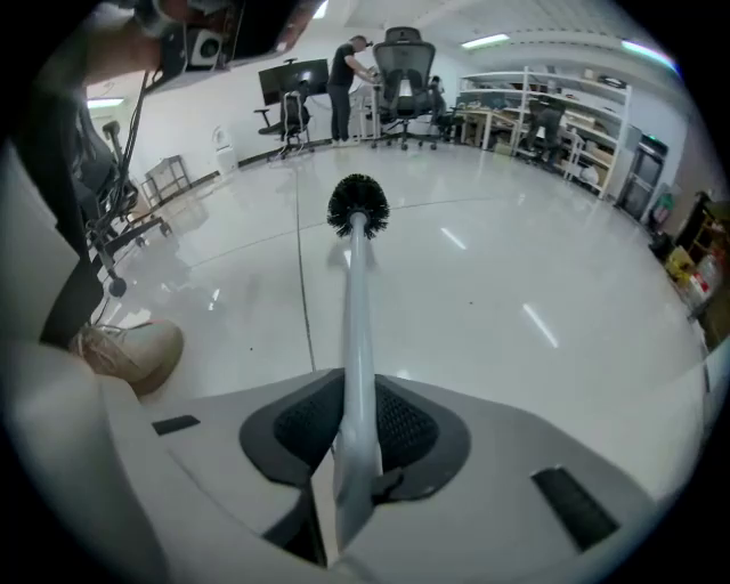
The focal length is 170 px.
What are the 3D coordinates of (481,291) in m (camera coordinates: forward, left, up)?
(0.212, -0.170, -0.010)

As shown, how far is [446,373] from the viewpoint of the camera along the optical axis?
149 mm

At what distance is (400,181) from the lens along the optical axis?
1.808 ft

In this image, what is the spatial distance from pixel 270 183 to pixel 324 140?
11.961 ft

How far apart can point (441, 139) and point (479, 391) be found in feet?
14.029

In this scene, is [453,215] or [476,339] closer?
[476,339]

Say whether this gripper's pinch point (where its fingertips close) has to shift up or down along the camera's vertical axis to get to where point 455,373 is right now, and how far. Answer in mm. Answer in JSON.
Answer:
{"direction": "down", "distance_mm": 36}

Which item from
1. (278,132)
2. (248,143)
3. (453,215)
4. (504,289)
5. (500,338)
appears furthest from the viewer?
(248,143)

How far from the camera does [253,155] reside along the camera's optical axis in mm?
2764

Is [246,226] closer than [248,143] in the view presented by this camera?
Yes

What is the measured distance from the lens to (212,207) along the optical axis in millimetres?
636

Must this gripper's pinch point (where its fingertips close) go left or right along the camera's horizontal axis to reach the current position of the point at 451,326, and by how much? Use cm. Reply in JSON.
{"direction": "right", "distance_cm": 11.2}

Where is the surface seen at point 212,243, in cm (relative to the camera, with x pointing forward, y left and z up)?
(36.2, 38.2, 10.6)

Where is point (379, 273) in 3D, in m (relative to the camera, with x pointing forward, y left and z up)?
(0.247, -0.028, 0.016)

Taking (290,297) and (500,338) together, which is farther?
(290,297)

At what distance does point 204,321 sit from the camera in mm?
204

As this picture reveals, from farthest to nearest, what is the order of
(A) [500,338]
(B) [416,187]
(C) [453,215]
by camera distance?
(B) [416,187]
(C) [453,215]
(A) [500,338]

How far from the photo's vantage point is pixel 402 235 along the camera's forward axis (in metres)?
0.310

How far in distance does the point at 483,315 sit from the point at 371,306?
0.466 feet

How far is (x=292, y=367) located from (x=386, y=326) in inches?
4.33

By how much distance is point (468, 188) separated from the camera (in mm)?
506

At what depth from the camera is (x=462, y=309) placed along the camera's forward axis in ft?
0.644

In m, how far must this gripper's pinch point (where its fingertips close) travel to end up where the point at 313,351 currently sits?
0.082

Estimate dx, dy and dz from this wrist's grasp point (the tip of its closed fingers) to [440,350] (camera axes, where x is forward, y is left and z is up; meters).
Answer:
(0.059, -0.092, -0.017)

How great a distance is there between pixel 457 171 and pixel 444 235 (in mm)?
690

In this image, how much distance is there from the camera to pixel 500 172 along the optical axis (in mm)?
796

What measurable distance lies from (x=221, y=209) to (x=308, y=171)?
0.495 metres
